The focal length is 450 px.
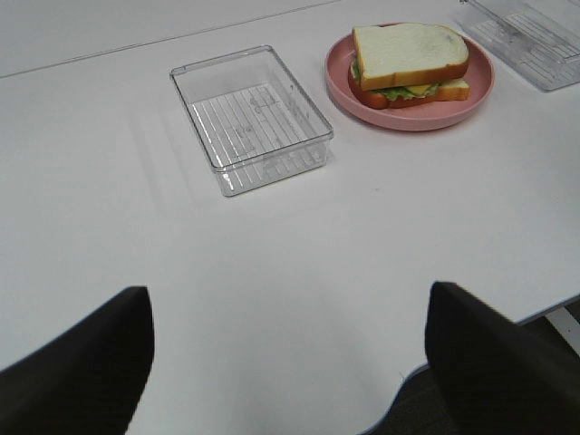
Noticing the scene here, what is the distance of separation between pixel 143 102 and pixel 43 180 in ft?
0.521

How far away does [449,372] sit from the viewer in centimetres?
10.7

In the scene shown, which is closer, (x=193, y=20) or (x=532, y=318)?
(x=532, y=318)

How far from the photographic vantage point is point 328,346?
36.4 cm

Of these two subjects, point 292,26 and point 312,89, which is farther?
point 292,26

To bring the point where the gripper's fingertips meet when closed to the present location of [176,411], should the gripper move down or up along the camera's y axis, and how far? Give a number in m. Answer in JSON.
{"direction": "down", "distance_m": 0.127}

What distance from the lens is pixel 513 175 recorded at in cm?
48.2

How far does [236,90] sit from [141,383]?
20.52 inches

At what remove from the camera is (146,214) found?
1.516ft

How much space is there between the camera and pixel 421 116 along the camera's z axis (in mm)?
540

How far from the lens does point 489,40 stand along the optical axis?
0.634 meters

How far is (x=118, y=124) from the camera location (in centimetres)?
55.6

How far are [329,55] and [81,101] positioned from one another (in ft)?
1.086

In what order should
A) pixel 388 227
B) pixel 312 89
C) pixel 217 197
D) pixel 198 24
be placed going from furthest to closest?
pixel 198 24 → pixel 312 89 → pixel 217 197 → pixel 388 227

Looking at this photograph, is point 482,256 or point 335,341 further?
point 482,256

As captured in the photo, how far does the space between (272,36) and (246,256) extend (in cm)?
39.6

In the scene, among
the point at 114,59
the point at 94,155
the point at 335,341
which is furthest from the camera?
the point at 114,59

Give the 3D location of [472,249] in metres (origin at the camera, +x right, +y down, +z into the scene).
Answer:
(0.173, 0.049, 0.422)

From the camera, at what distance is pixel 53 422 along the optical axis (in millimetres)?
72

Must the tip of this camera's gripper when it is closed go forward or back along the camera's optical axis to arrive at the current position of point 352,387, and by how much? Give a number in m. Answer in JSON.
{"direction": "forward", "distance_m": 0.222}

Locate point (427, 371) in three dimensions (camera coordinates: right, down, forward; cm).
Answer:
(11.1, 13.8, 35.9)

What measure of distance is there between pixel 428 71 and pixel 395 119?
0.072 m

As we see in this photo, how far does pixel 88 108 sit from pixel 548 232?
54.8cm

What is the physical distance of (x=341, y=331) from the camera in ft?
1.221

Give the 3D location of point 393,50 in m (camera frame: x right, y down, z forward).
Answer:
(0.128, -0.180, 0.548)

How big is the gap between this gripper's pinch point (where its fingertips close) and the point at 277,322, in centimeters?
26.9

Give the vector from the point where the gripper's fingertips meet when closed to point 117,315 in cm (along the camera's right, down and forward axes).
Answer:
(-3.7, -0.6, -2.2)
